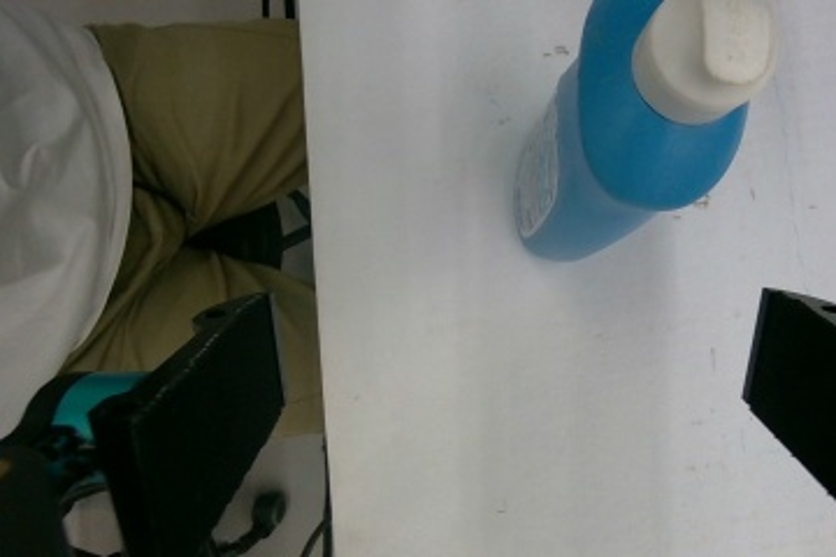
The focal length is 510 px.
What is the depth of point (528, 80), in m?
0.312
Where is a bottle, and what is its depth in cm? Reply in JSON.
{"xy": [635, 138], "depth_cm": 14.2}
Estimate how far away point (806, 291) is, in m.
0.306
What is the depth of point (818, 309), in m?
0.081
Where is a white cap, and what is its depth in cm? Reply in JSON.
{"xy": [704, 61], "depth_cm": 11.4}
